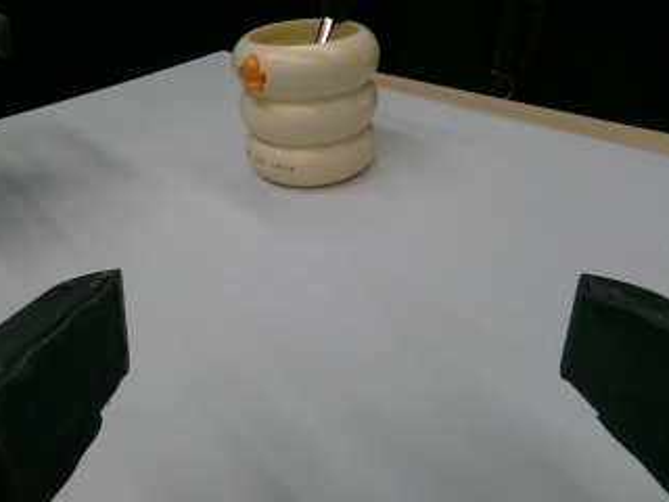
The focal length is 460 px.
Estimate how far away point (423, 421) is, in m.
0.183
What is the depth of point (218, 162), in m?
0.385
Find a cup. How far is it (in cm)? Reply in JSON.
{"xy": [310, 97], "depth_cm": 29.3}
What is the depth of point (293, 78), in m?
0.282
